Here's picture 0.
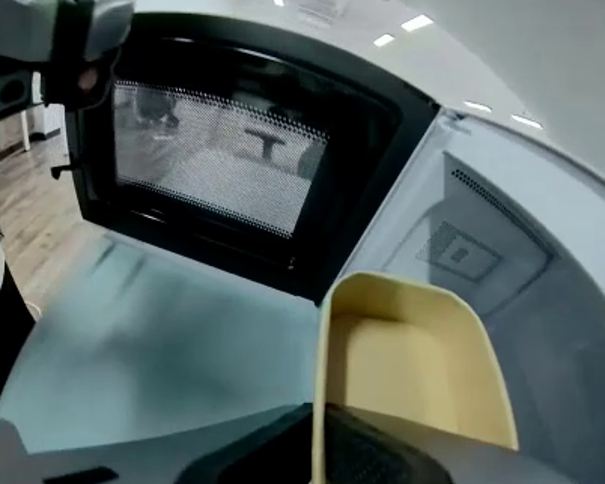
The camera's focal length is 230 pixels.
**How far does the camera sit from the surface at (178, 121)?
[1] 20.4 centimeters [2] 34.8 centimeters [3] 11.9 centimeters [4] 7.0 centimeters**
1

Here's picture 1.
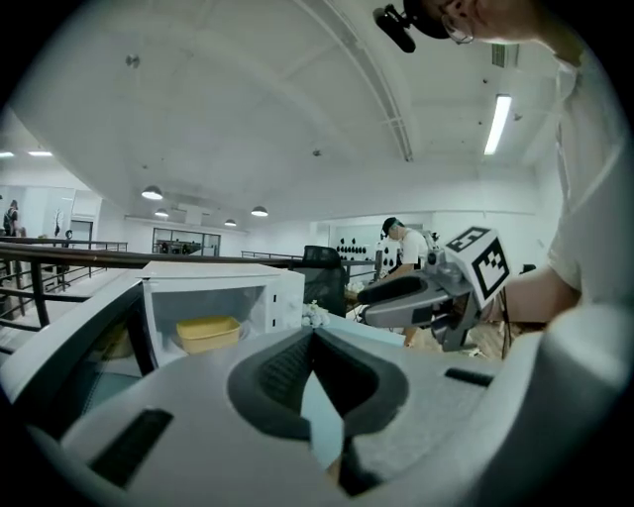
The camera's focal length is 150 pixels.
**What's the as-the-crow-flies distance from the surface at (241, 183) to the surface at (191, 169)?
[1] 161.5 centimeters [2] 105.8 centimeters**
1

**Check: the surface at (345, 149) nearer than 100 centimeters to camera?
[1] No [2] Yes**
1

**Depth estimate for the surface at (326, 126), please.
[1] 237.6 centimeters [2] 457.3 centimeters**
1

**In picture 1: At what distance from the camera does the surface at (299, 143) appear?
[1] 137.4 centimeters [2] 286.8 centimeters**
2

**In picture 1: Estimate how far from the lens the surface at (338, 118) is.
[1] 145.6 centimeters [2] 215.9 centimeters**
2

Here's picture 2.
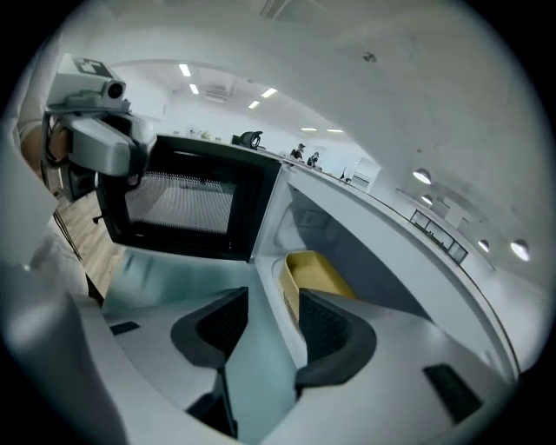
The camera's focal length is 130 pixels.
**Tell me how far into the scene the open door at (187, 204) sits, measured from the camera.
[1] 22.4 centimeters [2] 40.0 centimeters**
1

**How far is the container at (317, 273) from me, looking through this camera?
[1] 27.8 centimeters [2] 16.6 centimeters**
1

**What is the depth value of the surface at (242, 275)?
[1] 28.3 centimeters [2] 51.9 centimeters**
1

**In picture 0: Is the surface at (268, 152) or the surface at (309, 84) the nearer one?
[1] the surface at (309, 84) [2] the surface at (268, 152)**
1

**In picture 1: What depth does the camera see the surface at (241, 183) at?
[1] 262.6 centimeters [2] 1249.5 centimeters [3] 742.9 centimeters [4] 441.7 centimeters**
4

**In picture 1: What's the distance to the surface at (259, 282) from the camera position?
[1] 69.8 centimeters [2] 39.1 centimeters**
2

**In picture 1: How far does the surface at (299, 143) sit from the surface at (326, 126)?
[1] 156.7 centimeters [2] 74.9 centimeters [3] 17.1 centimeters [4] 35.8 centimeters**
2

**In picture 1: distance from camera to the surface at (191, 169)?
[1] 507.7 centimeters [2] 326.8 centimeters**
2

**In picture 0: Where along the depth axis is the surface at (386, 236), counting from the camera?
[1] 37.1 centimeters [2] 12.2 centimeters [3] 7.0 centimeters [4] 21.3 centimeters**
4

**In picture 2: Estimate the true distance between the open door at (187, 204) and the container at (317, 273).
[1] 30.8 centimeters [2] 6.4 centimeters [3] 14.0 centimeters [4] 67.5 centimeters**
1

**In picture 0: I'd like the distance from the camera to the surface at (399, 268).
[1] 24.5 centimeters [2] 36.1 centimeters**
1

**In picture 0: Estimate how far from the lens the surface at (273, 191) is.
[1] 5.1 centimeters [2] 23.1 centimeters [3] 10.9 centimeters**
2

